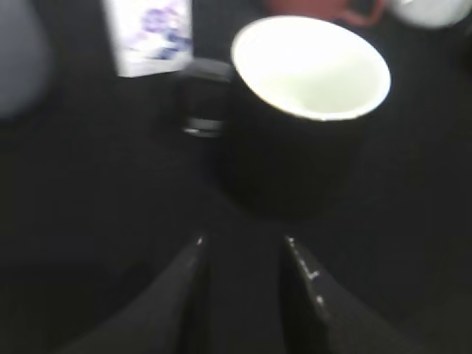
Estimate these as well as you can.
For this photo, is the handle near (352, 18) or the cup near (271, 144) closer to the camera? the cup
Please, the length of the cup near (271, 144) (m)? around 0.117 metres
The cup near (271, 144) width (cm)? around 7.1 centimetres
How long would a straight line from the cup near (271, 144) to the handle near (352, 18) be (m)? around 0.250 metres
